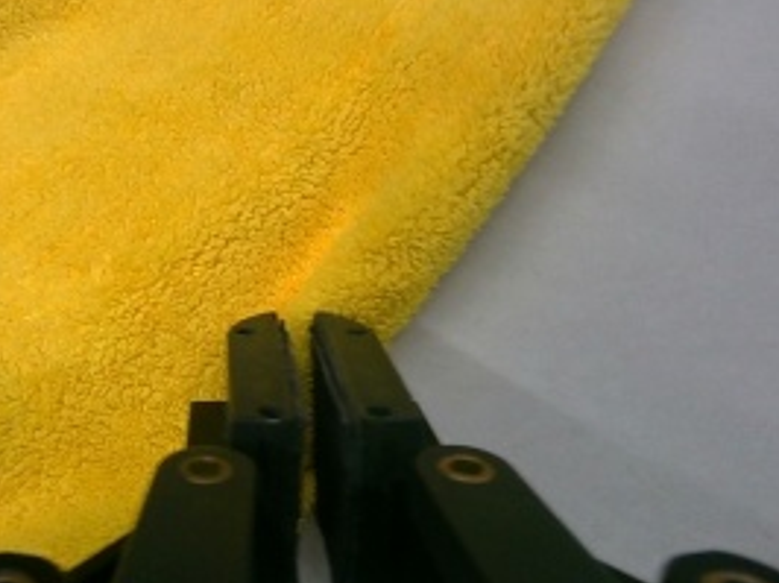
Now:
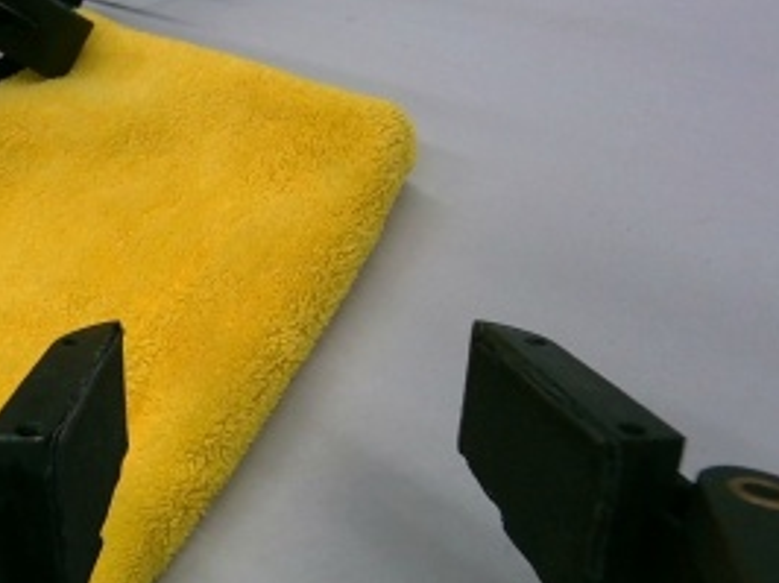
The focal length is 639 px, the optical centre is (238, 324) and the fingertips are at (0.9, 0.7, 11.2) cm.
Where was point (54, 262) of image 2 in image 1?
[188, 44]
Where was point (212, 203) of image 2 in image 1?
out of view
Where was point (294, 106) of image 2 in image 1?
out of view
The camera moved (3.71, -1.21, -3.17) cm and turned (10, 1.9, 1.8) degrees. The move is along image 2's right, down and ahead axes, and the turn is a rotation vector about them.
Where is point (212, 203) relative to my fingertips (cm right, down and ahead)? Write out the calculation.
Match in image 1: out of view, so can't triangulate
Depth by eye ≈ 18.2 cm
Right of the camera = (x - centre x) × depth / focal length = (212 - 238) × 18.2 / 639 = -0.7 cm
Down from the camera = (y - centre y) × depth / focal length = (203 - 324) × 18.2 / 639 = -3.4 cm
Offset = (right, down, depth) - fingertips = (-0.7, -3.4, 18.2) - (0.9, 0.7, 11.2) = (-1.6, -4.1, 7.0) cm
Between the fingers? no
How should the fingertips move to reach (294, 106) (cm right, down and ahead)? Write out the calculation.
Match in image 1: out of view, so can't triangulate
Depth by eye ≈ 18.7 cm
Right of the camera = (x - centre x) × depth / focal length = (294 - 238) × 18.7 / 639 = 1.6 cm
Down from the camera = (y - centre y) × depth / focal length = (106 - 324) × 18.7 / 639 = -6.4 cm
Offset = (right, down, depth) - fingertips = (1.6, -6.4, 18.7) - (0.9, 0.7, 11.2) = (0.7, -7.1, 7.5) cm
Between the fingers? no
